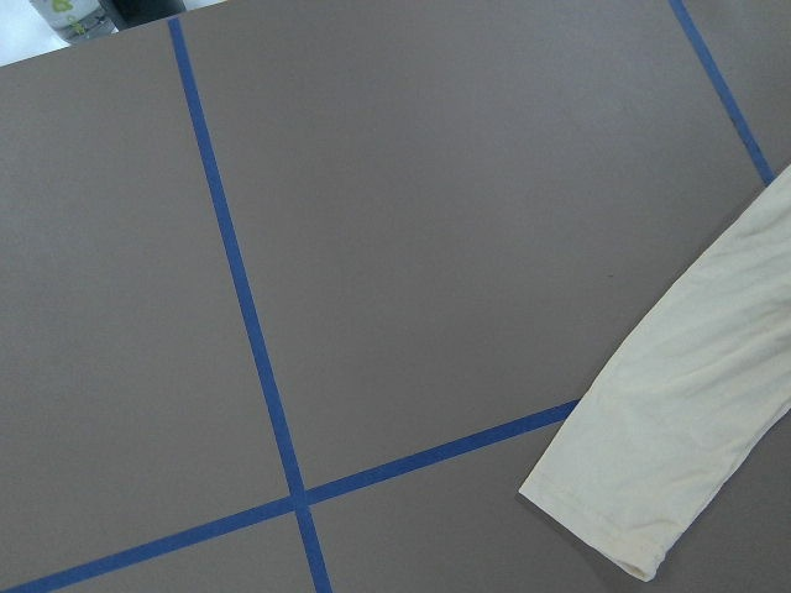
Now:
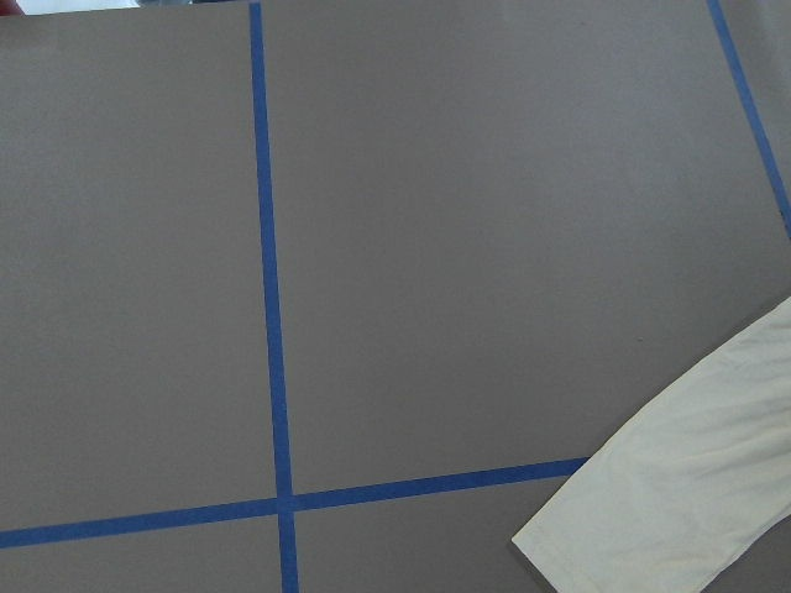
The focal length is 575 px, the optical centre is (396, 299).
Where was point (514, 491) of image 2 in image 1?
[514, 445]
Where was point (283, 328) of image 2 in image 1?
[264, 334]
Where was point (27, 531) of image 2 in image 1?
[67, 572]
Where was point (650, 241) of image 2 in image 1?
[605, 176]
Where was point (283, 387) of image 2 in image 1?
[276, 391]
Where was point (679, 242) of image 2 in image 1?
[634, 171]
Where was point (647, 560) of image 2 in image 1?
[651, 485]
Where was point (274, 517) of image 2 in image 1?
[292, 514]
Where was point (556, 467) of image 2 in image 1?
[550, 415]
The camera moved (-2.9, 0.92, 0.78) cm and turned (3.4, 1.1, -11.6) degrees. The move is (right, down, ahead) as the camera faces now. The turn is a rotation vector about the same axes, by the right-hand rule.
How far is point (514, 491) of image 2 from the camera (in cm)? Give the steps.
Same point in image 1: (514, 445)
Lens distortion: small
Without the rotation = (514, 445) rotated by (-3.4, -1.1, 11.6) degrees = (469, 501)
Shift in x = 469 - 514 = -45 px
Pixels from centre = 469 - 396 = 73 px
Depth = (focal length · move right - pixels from centre · move ahead) / shift = (575 · (-2.9) - 73 · 0.78) / (-45) = (-1667.5 - 56.94) / (-45) = -1724.44 / (-45) = 38.3 cm
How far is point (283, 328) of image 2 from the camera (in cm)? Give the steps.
Same point in image 1: (264, 334)
Lens distortion: small
Without the rotation = (264, 334) rotated by (-3.4, -1.1, 11.6) degrees = (244, 340)
Shift in x = 244 - 283 = -39 px
Pixels from centre = 244 - 396 = -152 px
Depth = (focal length · move right - pixels from centre · move ahead) / shift = (575 · (-2.9) - (-152) · 0.78) / (-39) = (-1667.5 - (-118.56)) / (-39) = -1548.94 / (-39) = 39.7 cm
